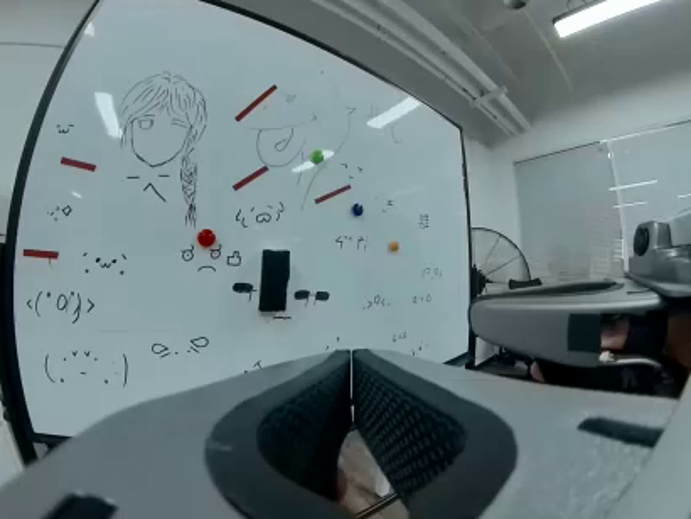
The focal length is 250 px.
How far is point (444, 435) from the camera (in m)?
0.06
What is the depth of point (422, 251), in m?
0.71
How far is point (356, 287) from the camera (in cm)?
57.1
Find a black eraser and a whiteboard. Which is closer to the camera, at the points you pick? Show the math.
Black eraser: at (273, 260), depth ≈ 45.9 cm
Whiteboard: at (184, 117), depth ≈ 39.4 cm
Comparison: 39.4 < 45.9
Closer: whiteboard
